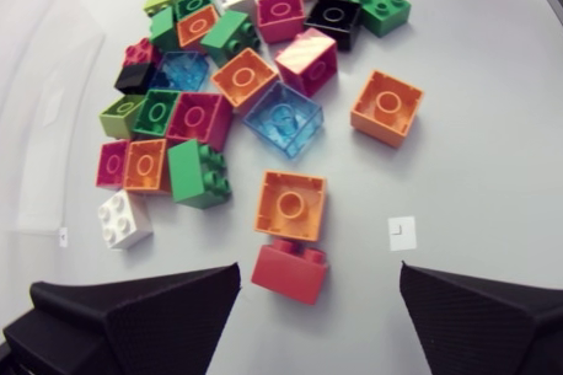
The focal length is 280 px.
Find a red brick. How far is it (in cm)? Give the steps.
Position in the image: (290, 269)
Edge pixels: (257, 257), (323, 281)
Span in pixels = √((323 - 257)² + (281 - 257)²) = 70 px
True span ≈ 3.2 cm
Distance from the camera = focal length · true span / span in pixels = 280 · 3.2 / 70 = 12.8 cm
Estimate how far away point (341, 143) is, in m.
0.16
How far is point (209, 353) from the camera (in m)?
0.08
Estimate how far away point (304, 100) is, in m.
0.14
